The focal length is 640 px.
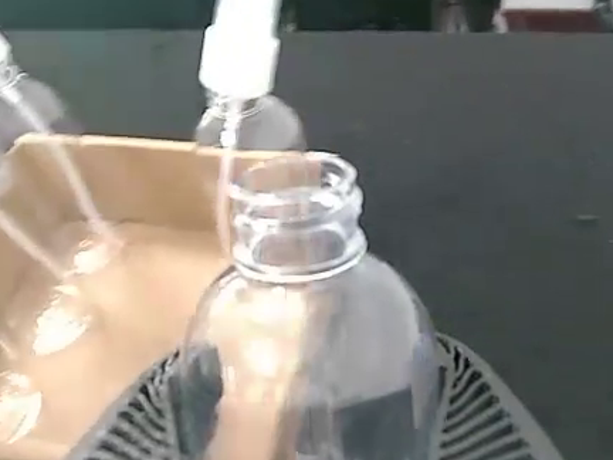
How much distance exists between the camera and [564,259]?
0.288 meters

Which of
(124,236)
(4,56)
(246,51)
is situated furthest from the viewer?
(124,236)

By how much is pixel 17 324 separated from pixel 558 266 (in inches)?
9.43

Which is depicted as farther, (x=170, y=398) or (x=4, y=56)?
(x=4, y=56)

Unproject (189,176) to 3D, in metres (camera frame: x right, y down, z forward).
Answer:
(-0.055, -0.025, 0.305)

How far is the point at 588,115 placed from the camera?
0.353 metres

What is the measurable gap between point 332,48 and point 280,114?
0.681 ft

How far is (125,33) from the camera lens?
470mm

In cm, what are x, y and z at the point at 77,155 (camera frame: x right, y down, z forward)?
(-10.2, -3.3, 29.5)

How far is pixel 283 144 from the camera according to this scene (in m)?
0.233

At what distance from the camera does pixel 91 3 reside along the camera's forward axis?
85.0 centimetres

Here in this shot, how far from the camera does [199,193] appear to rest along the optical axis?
31.0 centimetres

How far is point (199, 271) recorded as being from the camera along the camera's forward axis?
12.04 inches

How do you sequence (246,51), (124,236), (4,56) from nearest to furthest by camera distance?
(246,51) < (4,56) < (124,236)

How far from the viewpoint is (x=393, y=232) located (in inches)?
12.21

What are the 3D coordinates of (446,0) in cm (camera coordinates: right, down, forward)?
(34.9, -57.2, 160.1)

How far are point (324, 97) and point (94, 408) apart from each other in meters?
0.218

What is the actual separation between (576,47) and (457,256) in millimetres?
190

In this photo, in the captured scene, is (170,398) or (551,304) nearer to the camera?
(170,398)

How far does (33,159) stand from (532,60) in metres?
0.289

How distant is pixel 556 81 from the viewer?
1.235ft

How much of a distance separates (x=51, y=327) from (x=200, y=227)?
0.080m

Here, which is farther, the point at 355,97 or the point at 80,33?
the point at 80,33
